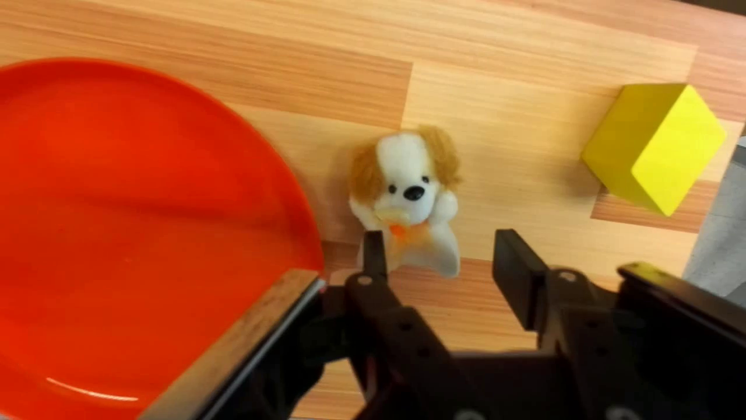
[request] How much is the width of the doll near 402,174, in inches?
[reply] roughly 2 in
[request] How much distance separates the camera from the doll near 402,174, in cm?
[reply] roughly 19 cm
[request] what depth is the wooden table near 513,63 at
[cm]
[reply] roughly 20 cm
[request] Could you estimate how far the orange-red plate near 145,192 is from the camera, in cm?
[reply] roughly 20 cm
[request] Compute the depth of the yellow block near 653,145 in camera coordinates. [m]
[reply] roughly 0.18 m
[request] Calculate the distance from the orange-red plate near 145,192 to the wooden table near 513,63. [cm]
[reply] roughly 18 cm
